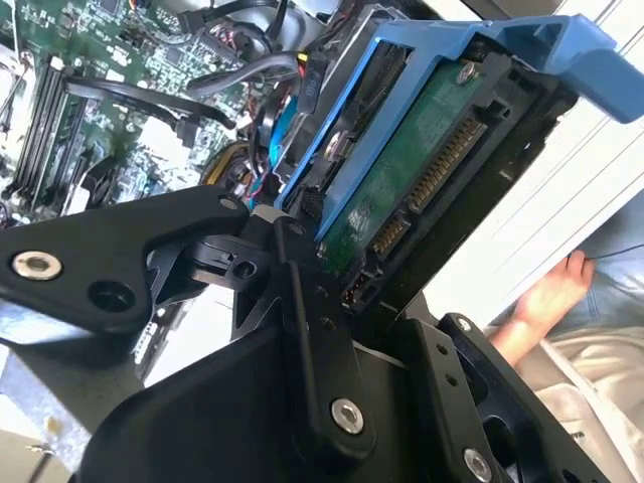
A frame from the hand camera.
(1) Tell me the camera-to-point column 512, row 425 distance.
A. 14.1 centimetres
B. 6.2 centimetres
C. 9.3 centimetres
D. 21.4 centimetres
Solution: C
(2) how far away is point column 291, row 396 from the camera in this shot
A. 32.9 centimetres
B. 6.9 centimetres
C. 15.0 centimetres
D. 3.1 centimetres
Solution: B
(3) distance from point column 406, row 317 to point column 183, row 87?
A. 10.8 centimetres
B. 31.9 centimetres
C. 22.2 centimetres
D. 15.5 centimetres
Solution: B
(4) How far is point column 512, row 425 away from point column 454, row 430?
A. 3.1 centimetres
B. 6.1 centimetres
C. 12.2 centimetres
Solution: A
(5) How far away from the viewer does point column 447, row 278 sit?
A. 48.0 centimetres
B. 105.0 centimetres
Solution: A
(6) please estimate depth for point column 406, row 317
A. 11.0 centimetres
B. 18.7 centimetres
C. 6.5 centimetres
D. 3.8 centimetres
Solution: A
